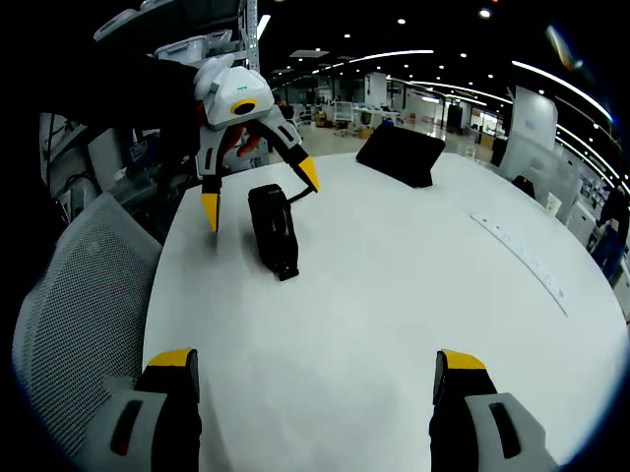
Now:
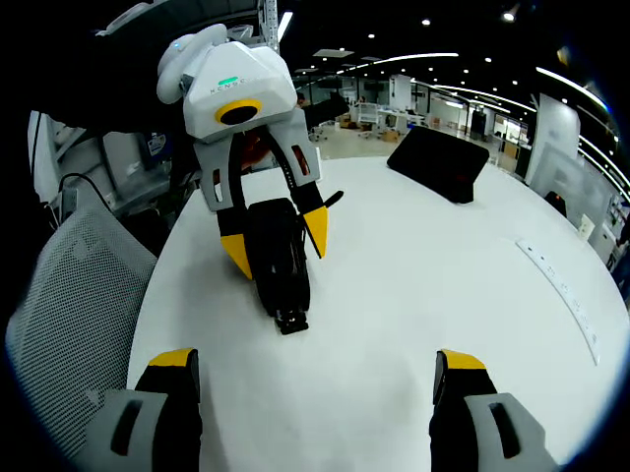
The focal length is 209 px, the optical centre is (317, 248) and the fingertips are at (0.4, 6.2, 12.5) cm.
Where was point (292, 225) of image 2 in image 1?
[281, 202]
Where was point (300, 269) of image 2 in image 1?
[291, 232]
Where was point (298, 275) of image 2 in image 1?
[289, 237]
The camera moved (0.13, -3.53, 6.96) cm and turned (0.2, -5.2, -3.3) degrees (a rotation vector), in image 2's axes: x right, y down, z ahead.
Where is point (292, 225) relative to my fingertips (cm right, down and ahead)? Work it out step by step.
Same point in image 1: (281, 202)
Lens distortion: too large to triangulate
Estimated depth ~ 16.8 cm
Right of the camera = (x - centre x) * depth / focal length = (292 - 317) * 16.8 / 209 = -2.0 cm
Down from the camera = (y - centre y) * depth / focal length = (225 - 248) * 16.8 / 209 = -1.8 cm
Offset = (right, down, depth) - fingertips = (-2.0, -1.8, 16.8) - (0.4, 6.2, 12.5) = (-2.4, -8.0, 4.3) cm
Between the fingers? no
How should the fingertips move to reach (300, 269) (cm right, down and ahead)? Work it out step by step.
Same point in image 1: (291, 232)
Lens distortion: small
With the camera's turn undone = (291, 232) rotated by (-0.2, 5.2, 3.3) degrees = (311, 232)
Parallax in y = 232 - 269 = -37 px
Pixels from centre = 232 - 248 = -16 px
Depth = (focal length * move down - pixels from centre * move ahead) / parallax = (209 * (-3.53) - (-16) * 6.96) / (-37) = (-737.77 - (-111.36)) / (-37) = -626.41 / (-37) = 16.9 cm
Right of the camera = (x - centre x) * depth / focal length = (300 - 317) * 16.9 / 209 = -1.4 cm
Down from the camera = (y - centre y) * depth / focal length = (269 - 248) * 16.9 / 209 = 1.7 cm
Offset = (right, down, depth) - fingertips = (-1.4, 1.7, 16.9) - (0.4, 6.2, 12.5) = (-1.8, -4.5, 4.4) cm
Between the fingers? no
